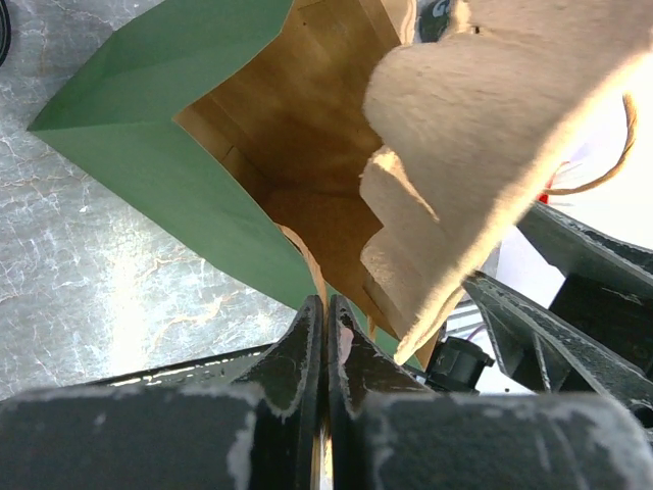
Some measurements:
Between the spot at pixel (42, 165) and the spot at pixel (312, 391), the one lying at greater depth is the spot at pixel (42, 165).
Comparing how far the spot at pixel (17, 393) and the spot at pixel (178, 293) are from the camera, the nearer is the spot at pixel (17, 393).
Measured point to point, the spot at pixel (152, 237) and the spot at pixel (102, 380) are 14 centimetres apart.
